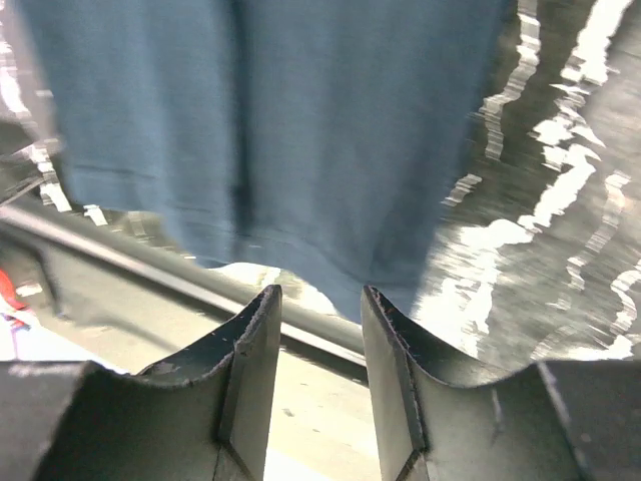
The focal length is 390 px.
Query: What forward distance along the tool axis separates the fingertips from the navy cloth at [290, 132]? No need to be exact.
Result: 7 centimeters
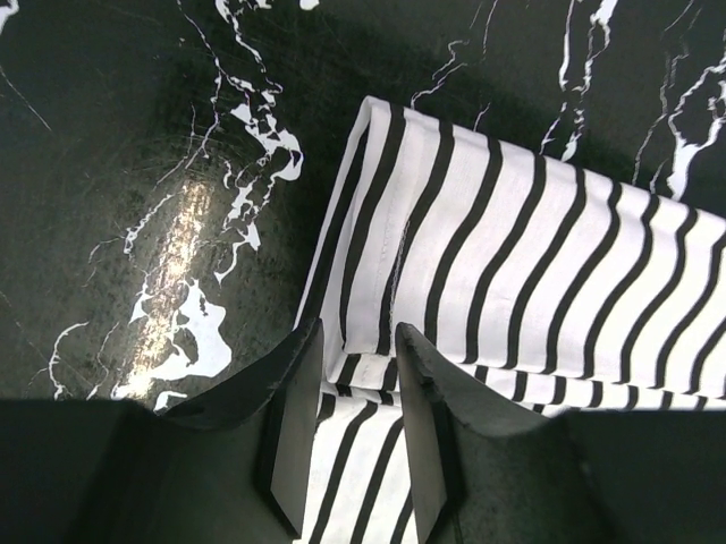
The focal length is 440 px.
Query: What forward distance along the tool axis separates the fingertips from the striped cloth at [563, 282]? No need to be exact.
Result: 3 centimeters
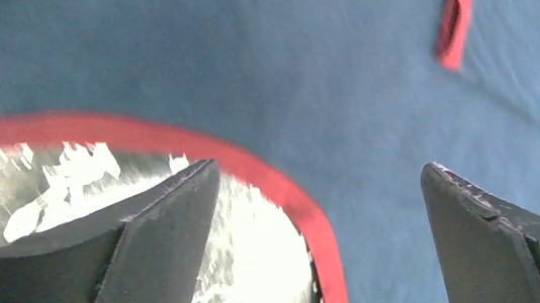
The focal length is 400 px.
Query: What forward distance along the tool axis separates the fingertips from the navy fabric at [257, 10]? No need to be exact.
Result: 10 centimeters
